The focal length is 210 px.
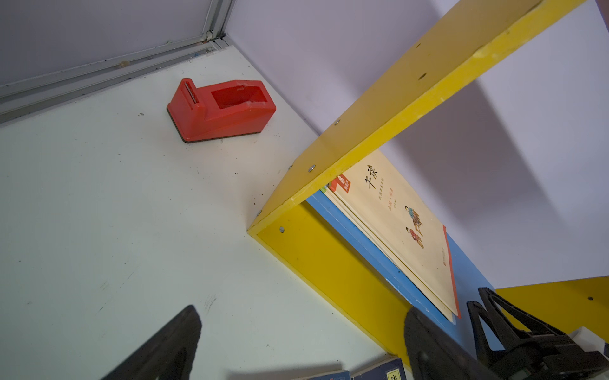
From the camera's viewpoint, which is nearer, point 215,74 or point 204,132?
point 204,132

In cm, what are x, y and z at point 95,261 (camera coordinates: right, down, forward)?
(-20.4, 6.2, 21.1)

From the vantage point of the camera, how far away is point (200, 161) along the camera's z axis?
32.1 cm

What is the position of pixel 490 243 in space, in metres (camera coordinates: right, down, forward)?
(0.544, 0.134, 0.616)

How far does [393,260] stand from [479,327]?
16.8 centimetres

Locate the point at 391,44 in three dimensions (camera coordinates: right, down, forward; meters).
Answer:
(0.174, -0.275, 0.416)

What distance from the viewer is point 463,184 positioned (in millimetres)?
536

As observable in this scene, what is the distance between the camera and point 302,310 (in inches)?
12.92

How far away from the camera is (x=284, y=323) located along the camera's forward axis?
0.302m

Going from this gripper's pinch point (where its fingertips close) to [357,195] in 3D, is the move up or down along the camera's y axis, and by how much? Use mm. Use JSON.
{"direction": "up", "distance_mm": 49}

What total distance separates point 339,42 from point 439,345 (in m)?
0.505

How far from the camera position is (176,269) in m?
0.249

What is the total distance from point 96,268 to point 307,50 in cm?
49.5

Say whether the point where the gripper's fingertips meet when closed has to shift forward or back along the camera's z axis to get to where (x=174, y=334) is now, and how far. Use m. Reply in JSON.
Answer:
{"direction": "back", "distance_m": 0.020}

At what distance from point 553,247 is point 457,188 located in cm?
29.6

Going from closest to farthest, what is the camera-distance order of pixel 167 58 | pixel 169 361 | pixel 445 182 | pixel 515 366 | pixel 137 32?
pixel 169 361, pixel 515 366, pixel 137 32, pixel 167 58, pixel 445 182

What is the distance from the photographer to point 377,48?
1.401 feet

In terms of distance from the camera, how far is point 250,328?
0.273 metres

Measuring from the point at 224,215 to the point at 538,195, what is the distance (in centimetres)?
68.7

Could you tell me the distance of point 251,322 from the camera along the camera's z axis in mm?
276

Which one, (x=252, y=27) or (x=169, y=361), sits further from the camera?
(x=252, y=27)

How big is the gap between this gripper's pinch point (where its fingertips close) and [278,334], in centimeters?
23.7

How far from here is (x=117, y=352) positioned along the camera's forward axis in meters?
0.196

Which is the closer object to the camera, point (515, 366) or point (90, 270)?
point (90, 270)

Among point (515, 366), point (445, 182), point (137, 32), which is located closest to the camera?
point (515, 366)

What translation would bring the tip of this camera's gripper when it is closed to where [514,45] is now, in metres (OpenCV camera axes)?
(0.111, -0.124, 0.016)

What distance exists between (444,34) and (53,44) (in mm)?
431
